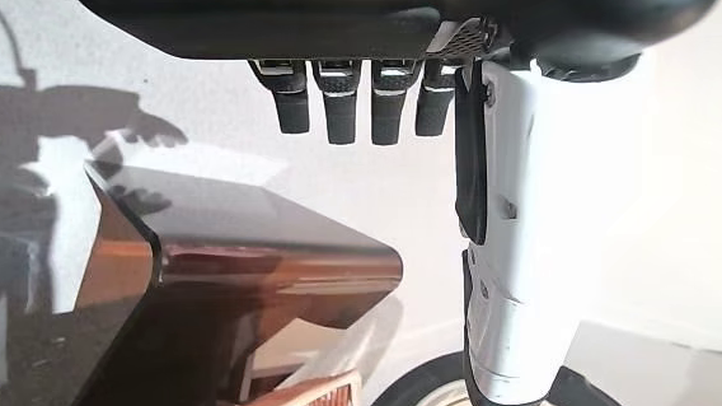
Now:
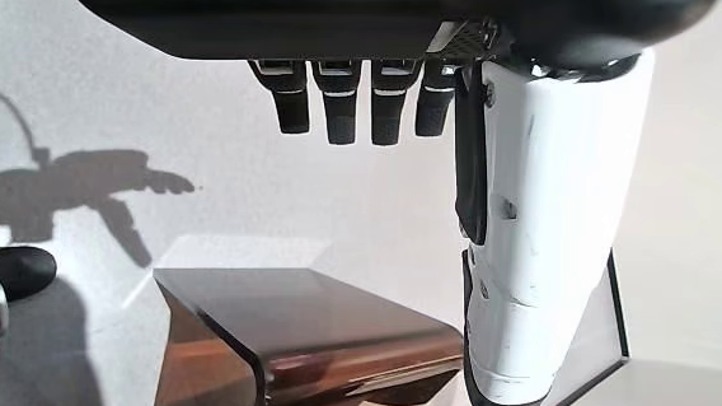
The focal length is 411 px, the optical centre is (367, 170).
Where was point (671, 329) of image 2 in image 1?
[616, 296]
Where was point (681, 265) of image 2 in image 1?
[638, 237]
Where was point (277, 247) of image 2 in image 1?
[228, 159]
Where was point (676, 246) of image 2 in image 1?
[636, 218]
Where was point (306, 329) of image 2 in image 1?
[229, 226]
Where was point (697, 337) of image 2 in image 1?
[638, 306]
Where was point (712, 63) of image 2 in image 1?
[709, 36]
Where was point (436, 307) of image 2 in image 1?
[391, 244]
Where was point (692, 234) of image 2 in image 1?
[653, 209]
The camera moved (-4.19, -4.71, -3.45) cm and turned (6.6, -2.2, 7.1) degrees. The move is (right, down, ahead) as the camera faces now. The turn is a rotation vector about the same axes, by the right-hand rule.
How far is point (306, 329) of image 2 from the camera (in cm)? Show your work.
In image 1: (229, 226)
Lens distortion: small
With the camera's turn undone = (229, 226) rotated by (-6.6, 2.2, -7.1) degrees = (254, 290)
Parallax in x = 254 - 306 = -52 px
Pixels from centre = 254 - 367 = -113 px
Depth = (focal length × move right - pixels from centre × move ahead) / parallax = (411 × (-4.19) - (-113) × (-3.45)) / (-52) = (-1722.09 - 389.85) / (-52) = -2111.94 / (-52) = 40.6 cm
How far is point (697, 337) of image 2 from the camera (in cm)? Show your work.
In image 1: (638, 306)
Lens distortion: small
With the camera's turn undone = (638, 306) rotated by (-6.6, 2.2, -7.1) degrees = (692, 327)
Parallax in y = 327 - 337 = -10 px
Pixels from centre = 327 - 170 = 157 px
Depth = (focal length × move down - pixels from centre × move ahead) / parallax = (411 × (-4.71) - 157 × (-3.45)) / (-10) = (-1935.81 - (-541.65)) / (-10) = -1394.16 / (-10) = 139.4 cm
